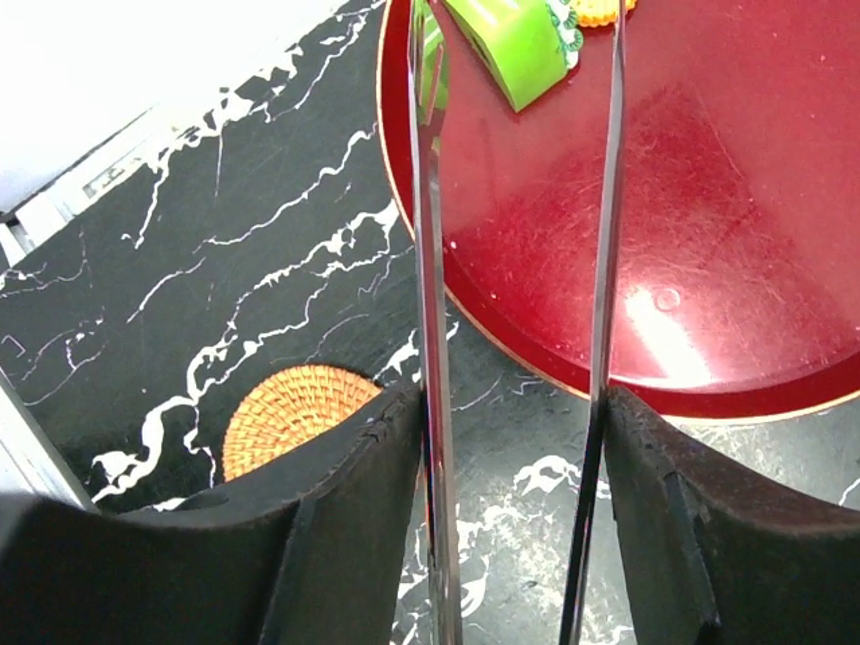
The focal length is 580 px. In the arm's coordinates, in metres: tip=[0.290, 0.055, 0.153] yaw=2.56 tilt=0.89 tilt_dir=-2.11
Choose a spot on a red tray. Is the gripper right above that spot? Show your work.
Red tray: at (851, 126)
Going straight down, the gripper lands at: (525, 369)
Error right in the image ~ 0.152 m
Error up in the image ~ 0.113 m
Image right, in the arm's axes = (cos(yaw), sin(yaw)) = (cos(2.56), sin(2.56)) = (-0.836, 0.549)
Image up, in the arm's axes = (-sin(yaw), cos(yaw)) = (-0.549, -0.836)
Move = error right * image right + error up * image up = 0.152 * (-0.836, 0.549) + 0.113 * (-0.549, -0.836) = (-0.189, -0.011) m
Goal = tip + move = (0.290, 0.055) + (-0.189, -0.011) = (0.101, 0.044) m
Distance to move = sqrt((-0.189)**2 + (-0.011)**2) = 0.189 m
Lined up (within 0.02 m)? 0.189 >= 0.02, so no
